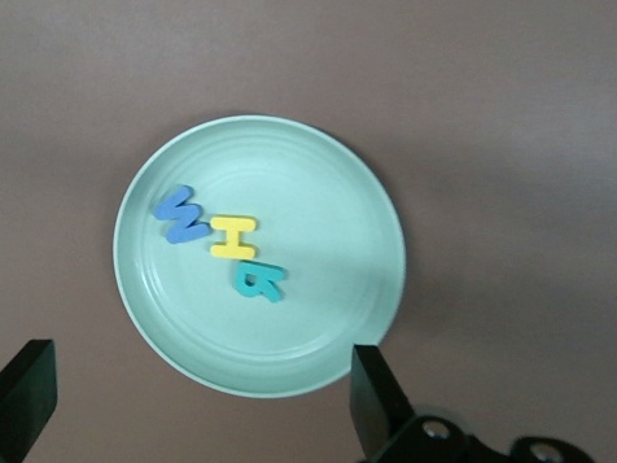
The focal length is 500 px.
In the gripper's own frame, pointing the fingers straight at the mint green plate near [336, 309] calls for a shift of 8.1 cm right and 4.7 cm down.
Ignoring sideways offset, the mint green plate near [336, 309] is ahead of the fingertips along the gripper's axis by 18.9 cm.
